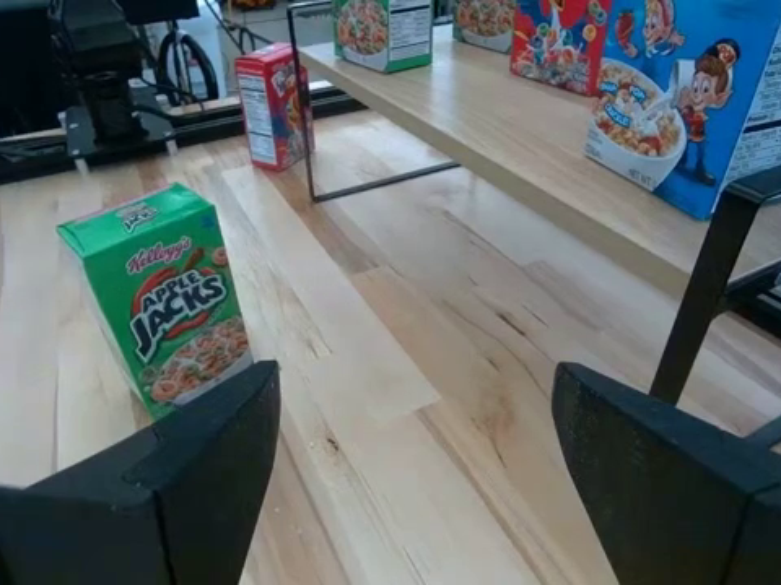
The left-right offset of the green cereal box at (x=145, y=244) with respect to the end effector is 4.9 inches to the left.
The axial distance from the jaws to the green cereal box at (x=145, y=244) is 6.4 inches.
